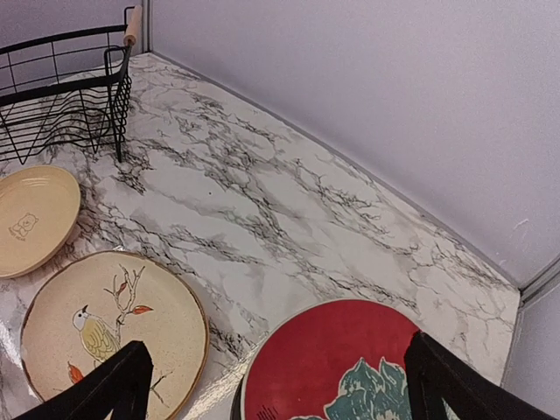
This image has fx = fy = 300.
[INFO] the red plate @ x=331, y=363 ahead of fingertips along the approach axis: 10.7 cm.
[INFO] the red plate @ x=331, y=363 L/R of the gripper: Right.
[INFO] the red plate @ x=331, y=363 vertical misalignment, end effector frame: Down by 16.6 cm.
